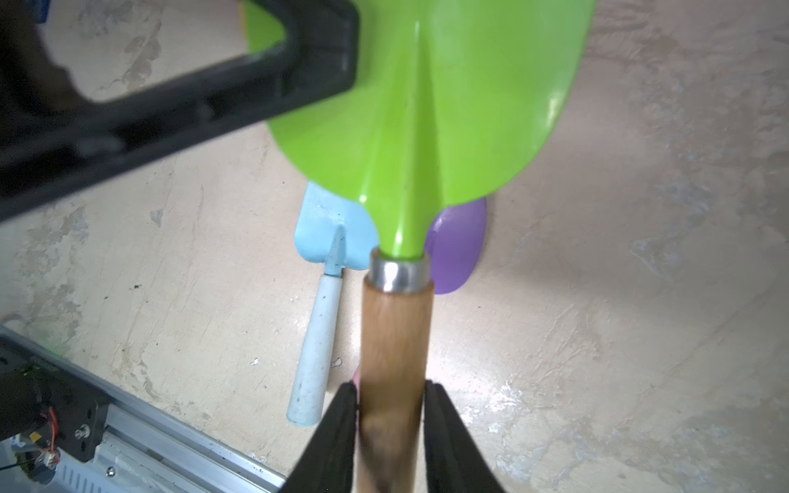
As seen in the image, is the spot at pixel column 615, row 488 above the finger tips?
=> No.
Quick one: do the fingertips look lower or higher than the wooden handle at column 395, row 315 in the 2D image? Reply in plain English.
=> In the 2D image, the fingertips appear lower than the wooden handle at column 395, row 315.
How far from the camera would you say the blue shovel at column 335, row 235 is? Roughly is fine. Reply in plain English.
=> Somewhere near 231 millimetres.
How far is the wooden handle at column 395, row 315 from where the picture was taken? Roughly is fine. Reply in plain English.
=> I'd say 78 millimetres.
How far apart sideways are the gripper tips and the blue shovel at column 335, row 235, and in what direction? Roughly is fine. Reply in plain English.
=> Estimate: 47 millimetres left.
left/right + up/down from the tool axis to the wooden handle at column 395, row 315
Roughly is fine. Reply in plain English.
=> Move 1 millimetre right and 36 millimetres up.
